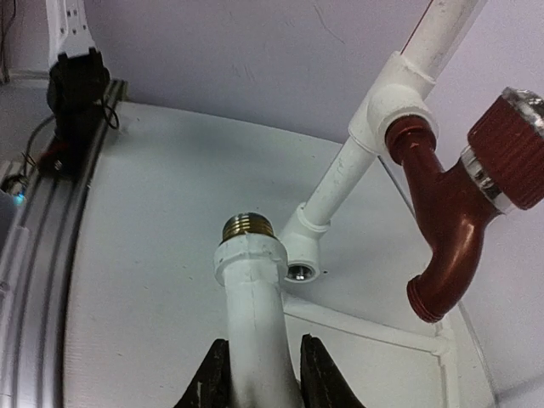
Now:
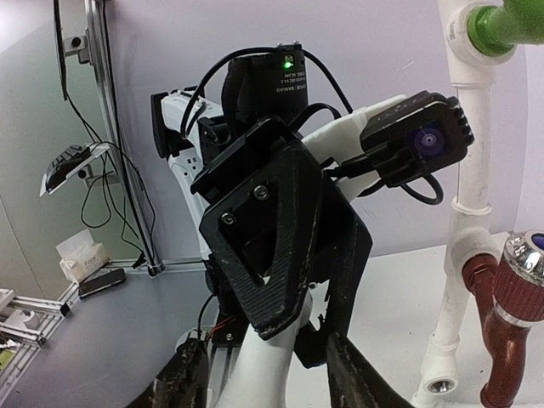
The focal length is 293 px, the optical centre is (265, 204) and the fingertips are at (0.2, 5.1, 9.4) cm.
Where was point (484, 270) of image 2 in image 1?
[418, 136]
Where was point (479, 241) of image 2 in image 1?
[416, 105]
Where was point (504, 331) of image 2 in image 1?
[464, 205]
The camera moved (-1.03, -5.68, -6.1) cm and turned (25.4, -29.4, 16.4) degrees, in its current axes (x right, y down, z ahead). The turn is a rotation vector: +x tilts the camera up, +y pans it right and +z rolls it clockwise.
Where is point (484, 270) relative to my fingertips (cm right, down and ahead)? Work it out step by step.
Match in image 1: (418, 136)
Lens distortion: too large to triangulate
Depth by eye ~ 14.9 cm
Right of the camera ~ 14.0 cm
Down from the camera ~ 4.2 cm
From the fingertips = (right, down, depth) - fingertips = (14.0, 4.2, 14.9) - (0.2, 5.1, 9.4) = (13.8, -0.9, 5.5) cm
Between the fingers? no
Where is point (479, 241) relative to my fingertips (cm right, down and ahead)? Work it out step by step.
Match in image 1: (416, 105)
Lens distortion: too large to triangulate
Depth by eye ~ 16.3 cm
Right of the camera ~ 14.6 cm
Down from the camera ~ 2.6 cm
From the fingertips = (right, down, depth) - fingertips = (14.6, 2.6, 16.3) - (0.2, 5.1, 9.4) = (14.4, -2.5, 6.9) cm
Between the fingers? no
